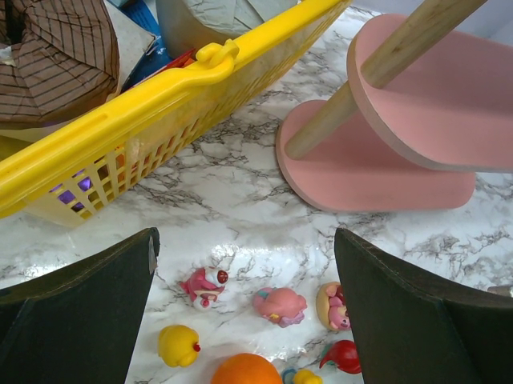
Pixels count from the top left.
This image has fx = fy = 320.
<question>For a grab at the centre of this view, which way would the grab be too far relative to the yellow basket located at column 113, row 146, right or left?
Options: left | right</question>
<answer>right</answer>
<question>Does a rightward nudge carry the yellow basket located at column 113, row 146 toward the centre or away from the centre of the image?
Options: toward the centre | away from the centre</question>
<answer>toward the centre</answer>
